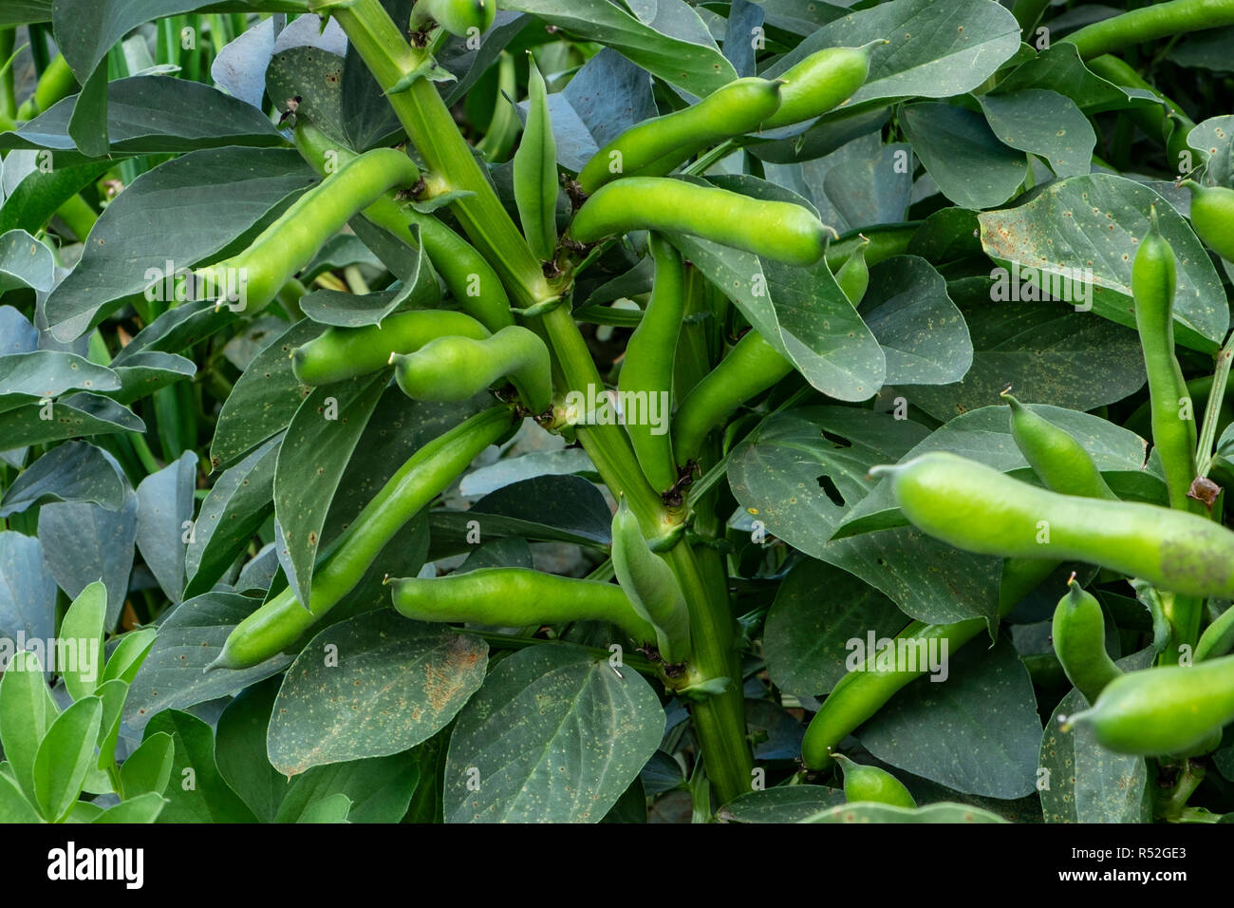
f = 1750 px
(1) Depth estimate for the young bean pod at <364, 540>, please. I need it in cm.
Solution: 50.9
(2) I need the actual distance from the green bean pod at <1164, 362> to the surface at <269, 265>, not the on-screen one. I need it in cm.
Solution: 23.9
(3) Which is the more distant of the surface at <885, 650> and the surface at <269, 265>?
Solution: surface at <885, 650>
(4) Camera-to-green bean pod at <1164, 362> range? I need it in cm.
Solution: 46.6
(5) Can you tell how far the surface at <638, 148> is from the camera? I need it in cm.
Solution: 52.1
